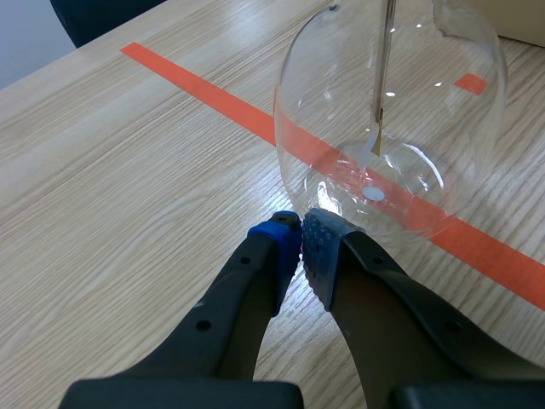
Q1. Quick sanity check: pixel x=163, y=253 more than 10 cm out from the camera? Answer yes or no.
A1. yes

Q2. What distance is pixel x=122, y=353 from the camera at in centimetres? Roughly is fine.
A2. The z-distance from the camera to pixel x=122, y=353 is 16 cm.

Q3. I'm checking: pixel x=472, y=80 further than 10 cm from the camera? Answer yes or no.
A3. yes

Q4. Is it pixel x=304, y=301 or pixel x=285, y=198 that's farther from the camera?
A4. In terms of distance to the camera, between pixel x=304, y=301 and pixel x=285, y=198 the larger belongs to pixel x=285, y=198.

